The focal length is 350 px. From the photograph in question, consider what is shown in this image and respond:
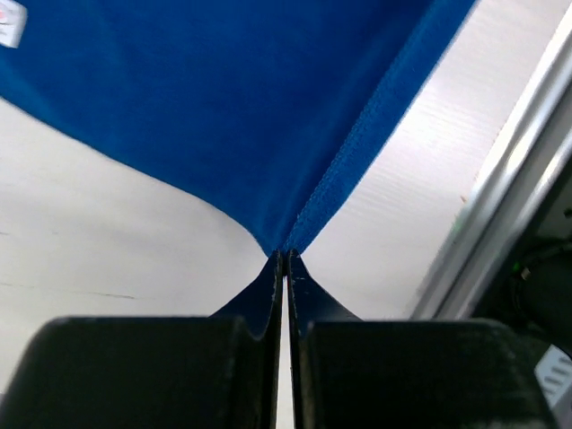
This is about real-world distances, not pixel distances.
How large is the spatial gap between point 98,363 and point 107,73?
0.723 feet

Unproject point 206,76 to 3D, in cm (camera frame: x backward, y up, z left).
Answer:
(-21.2, 8.3, 4.8)

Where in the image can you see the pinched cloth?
[283, 246]

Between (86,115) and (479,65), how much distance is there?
25.1 centimetres

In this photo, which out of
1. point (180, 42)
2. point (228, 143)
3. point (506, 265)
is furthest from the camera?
point (506, 265)

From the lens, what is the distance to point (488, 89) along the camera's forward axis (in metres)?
0.225

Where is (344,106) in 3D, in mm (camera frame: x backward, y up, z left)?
(-223, 69, -37)

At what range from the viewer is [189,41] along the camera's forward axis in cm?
20.4

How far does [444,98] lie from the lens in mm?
226

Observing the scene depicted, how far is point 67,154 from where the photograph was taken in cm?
23.3

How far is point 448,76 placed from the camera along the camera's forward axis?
0.222m

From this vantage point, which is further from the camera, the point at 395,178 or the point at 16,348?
the point at 16,348

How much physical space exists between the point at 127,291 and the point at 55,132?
0.122 m

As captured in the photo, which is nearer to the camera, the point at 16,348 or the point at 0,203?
the point at 0,203

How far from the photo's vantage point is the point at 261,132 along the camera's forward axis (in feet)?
0.756

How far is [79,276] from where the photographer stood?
0.860ft

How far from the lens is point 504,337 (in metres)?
0.034

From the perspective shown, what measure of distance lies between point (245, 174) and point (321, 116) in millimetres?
63
